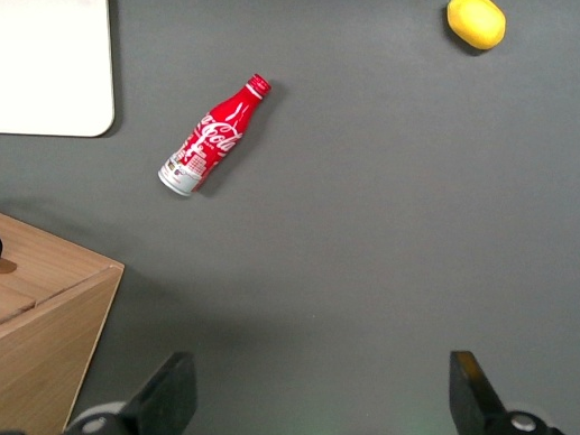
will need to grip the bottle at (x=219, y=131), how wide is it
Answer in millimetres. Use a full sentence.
A gripper closing on the bottle at (x=219, y=131) needs an opening of about 52 mm.
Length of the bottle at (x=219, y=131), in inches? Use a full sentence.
In the real world, the longest dimension of the bottle at (x=219, y=131) is about 7.5 in.
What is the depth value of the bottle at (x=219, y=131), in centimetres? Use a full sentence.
From the lens, the bottle at (x=219, y=131) is about 55.6 cm away.
